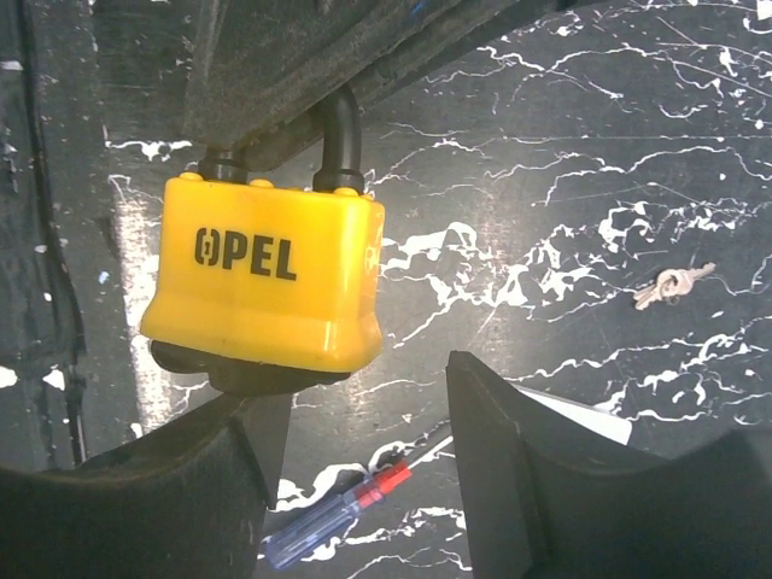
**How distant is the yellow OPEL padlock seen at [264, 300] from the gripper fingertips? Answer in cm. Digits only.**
6

